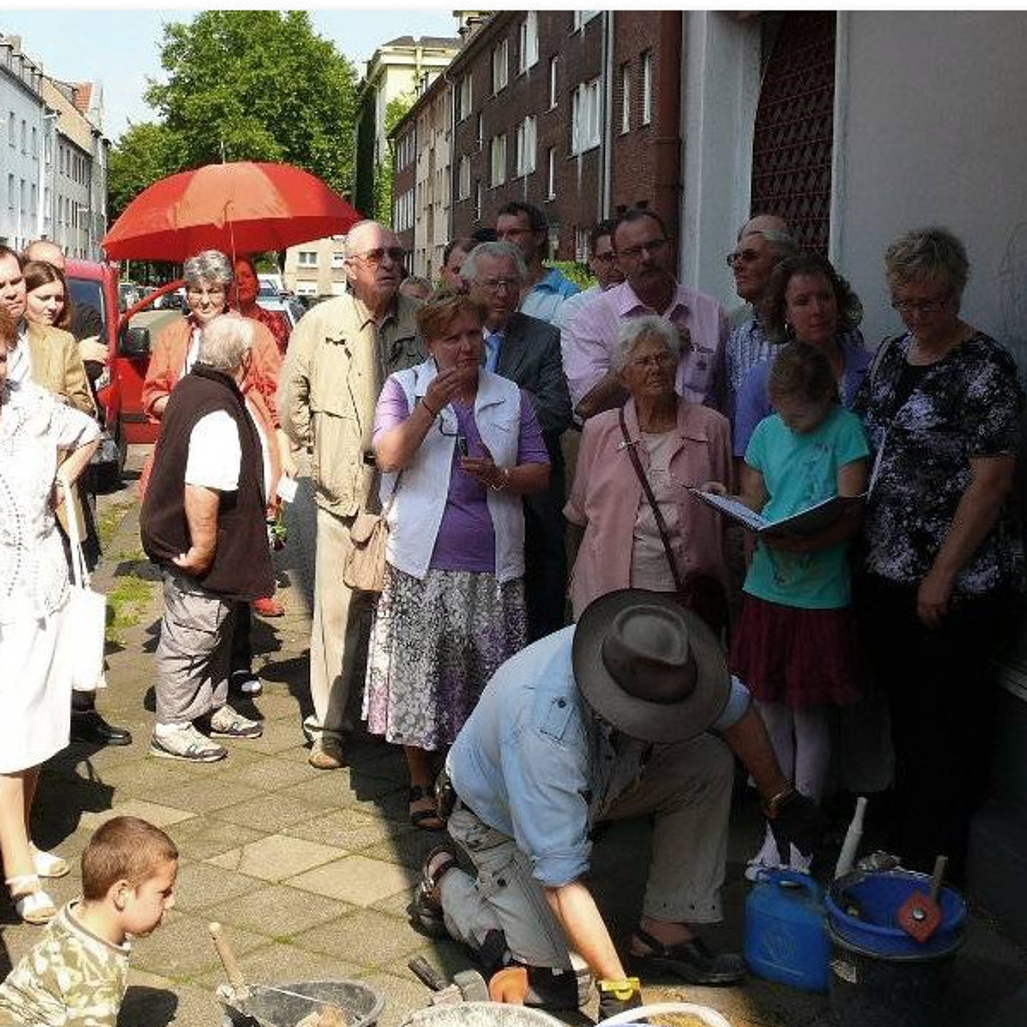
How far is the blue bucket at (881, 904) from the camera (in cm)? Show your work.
Edges: (824, 904), (965, 925)
Real span ≈ 39.7 cm
Apparent span = √((965 − 824)² + (925 − 904)²) = 143 px
Focal length ≈ 1610 px
Depth = focal length × real span / apparent span = 1610 × 39.7 / 143 = 447.0 cm
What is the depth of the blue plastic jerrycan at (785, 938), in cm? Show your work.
Edges: (787, 869), (787, 987)
Real span ≈ 35.0 cm
Apparent span = 987 − 869 = 118 px
Depth = focal length × real span / apparent span = 1610 × 35.0 / 118 = 477.5 cm
